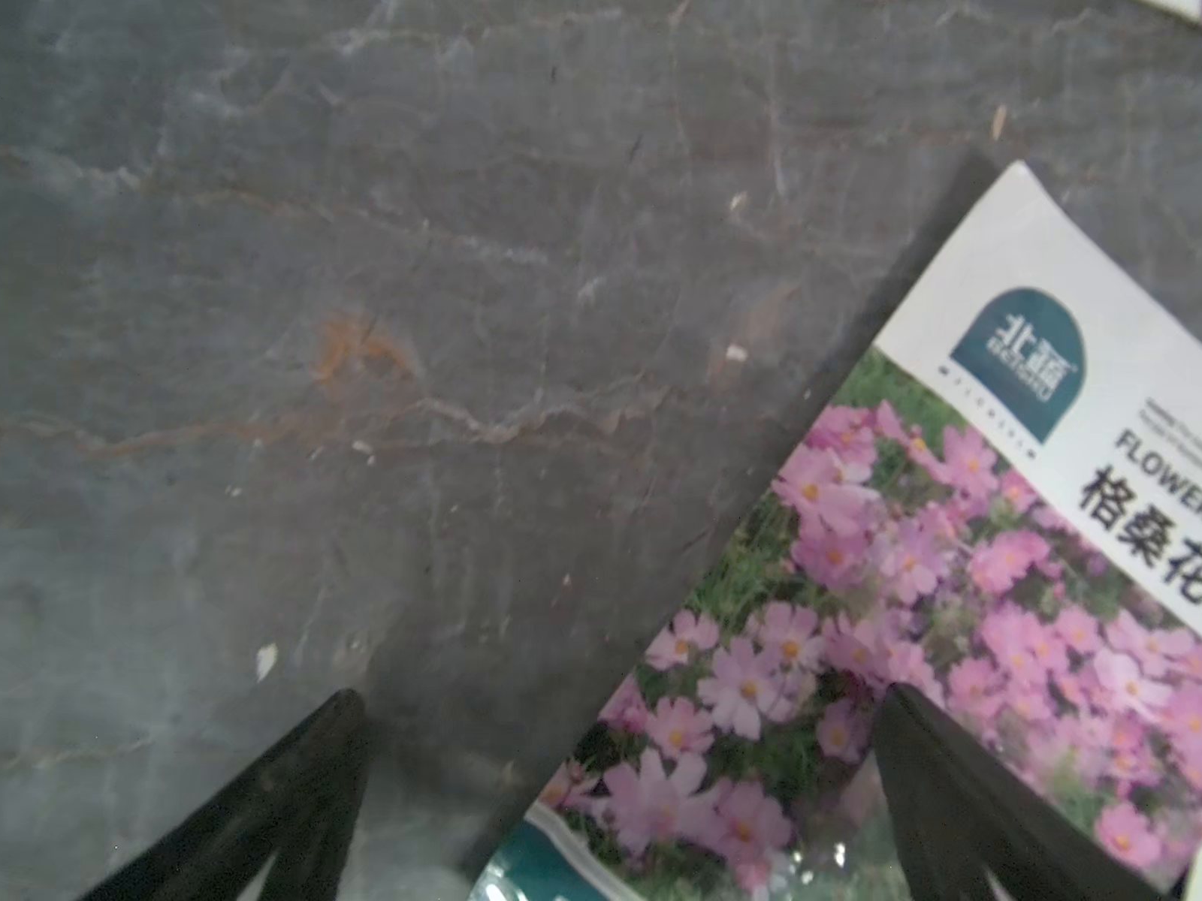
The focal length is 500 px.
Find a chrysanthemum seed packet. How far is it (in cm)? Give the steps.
Location: (1037, 530)
Edge pixels: (740, 524), (1191, 857)
Size in pixels = √((1191 - 740)² + (857 - 524)²) = 561 px
True size ≈ 11.7 cm
Distance from the camera = focal length × true size / size in pixels = 500 × 11.7 / 561 = 10.4 cm
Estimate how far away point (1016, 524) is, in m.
0.102
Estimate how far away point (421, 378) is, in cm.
9.7
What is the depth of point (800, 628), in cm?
9.7
